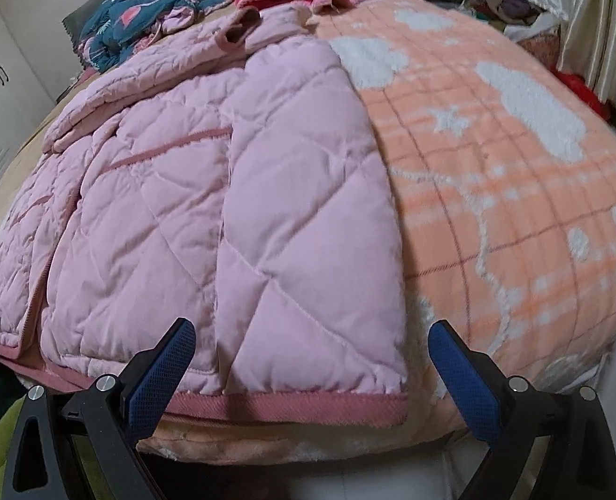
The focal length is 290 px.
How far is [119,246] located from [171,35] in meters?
1.252

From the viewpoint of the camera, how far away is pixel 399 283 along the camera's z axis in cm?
11.0

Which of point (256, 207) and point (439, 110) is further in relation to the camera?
point (439, 110)

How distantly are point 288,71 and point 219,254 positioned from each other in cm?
17.9

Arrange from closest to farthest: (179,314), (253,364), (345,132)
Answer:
(253,364) < (179,314) < (345,132)

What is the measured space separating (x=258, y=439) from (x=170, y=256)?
4.24 inches

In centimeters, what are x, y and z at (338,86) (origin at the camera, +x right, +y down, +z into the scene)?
(2.2, -12.1, 18.8)

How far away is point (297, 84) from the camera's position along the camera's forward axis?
0.200 meters

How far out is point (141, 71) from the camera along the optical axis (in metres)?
0.282

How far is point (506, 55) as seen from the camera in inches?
9.04

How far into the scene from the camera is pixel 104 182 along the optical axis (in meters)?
0.211

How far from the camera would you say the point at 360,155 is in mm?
149

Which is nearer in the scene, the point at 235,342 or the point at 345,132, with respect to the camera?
the point at 235,342

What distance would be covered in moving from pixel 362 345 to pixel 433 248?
7.5cm

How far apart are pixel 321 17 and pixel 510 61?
1.262ft

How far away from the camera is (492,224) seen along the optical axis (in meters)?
0.144

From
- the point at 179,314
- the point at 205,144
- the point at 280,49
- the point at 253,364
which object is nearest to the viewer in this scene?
the point at 253,364

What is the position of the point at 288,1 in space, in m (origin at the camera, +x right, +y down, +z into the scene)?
(-0.057, -0.671, 0.560)

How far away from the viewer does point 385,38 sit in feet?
0.994

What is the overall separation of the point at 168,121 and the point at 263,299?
0.713 feet

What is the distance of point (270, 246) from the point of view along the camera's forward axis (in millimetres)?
132

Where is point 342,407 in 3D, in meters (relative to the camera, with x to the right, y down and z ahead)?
(0.012, 0.059, 0.095)

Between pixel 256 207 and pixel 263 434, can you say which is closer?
pixel 263 434
